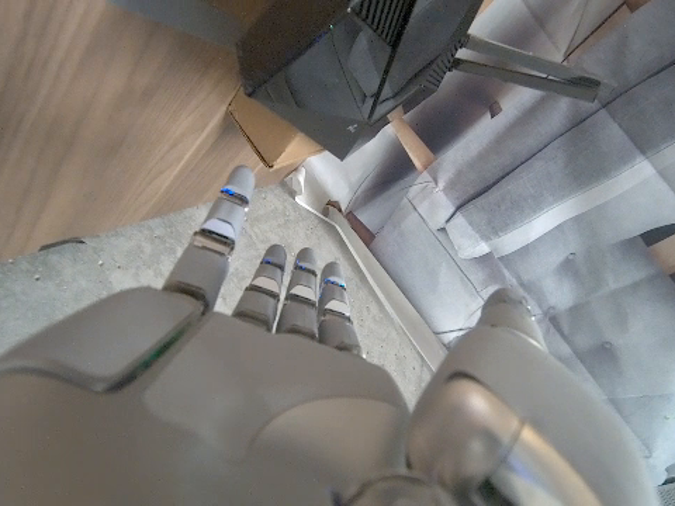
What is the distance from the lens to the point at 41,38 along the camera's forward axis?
141 millimetres

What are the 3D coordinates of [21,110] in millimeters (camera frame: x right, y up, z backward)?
(-155, 65, -160)

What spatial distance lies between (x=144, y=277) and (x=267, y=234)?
219 mm

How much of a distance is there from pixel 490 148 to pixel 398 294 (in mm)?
302

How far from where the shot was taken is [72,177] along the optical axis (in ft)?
0.736

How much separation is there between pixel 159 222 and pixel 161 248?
0.033 meters

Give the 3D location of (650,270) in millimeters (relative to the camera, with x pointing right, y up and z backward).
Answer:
(484, -25, -467)

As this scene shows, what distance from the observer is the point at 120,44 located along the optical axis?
6.58 inches

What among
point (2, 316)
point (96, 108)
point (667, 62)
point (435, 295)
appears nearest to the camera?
point (96, 108)

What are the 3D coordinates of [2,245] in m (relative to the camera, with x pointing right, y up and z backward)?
(-0.241, 0.005, -0.233)

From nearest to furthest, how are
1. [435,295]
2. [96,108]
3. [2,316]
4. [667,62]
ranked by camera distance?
[96,108], [2,316], [667,62], [435,295]

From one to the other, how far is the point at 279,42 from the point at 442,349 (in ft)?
2.116

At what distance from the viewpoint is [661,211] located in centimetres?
44.2

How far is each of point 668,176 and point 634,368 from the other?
0.982 feet

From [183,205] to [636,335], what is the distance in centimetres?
71.9

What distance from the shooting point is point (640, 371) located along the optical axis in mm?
511

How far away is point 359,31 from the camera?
11.9cm

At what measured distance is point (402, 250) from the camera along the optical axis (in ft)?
2.035

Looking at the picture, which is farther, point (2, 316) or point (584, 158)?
point (584, 158)

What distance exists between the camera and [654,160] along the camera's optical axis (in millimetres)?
434

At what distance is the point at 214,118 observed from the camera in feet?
0.937

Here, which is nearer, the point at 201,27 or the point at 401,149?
the point at 201,27

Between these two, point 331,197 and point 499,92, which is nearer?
point 499,92
